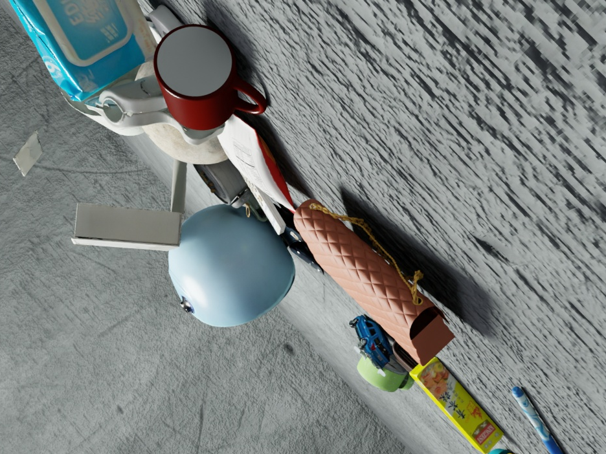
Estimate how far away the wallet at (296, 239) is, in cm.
89.1
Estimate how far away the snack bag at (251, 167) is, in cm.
71.8
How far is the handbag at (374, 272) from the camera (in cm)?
59.3
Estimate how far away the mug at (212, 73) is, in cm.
56.8
